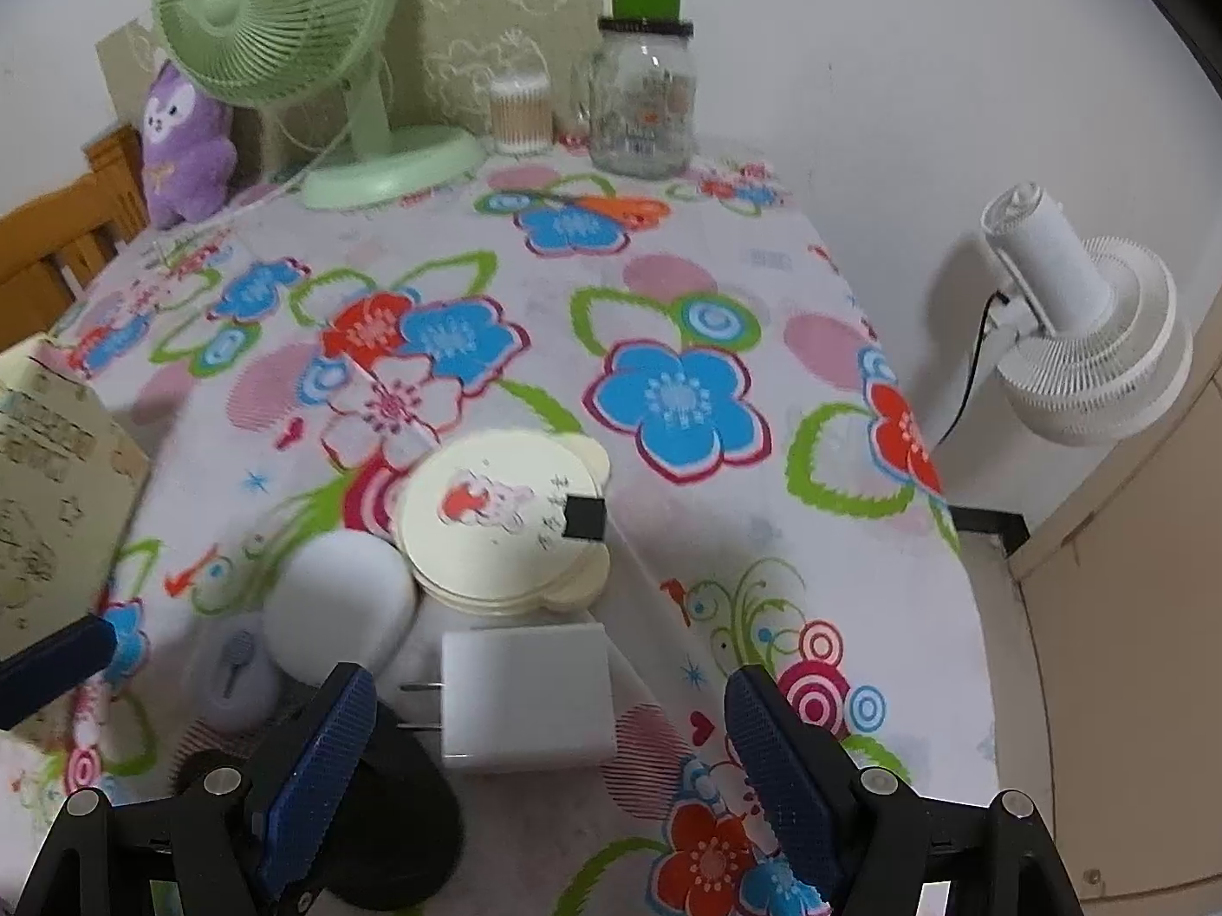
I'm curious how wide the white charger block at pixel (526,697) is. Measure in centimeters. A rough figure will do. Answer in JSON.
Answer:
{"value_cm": 4}
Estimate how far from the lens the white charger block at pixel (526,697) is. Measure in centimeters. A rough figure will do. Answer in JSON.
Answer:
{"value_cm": 13}
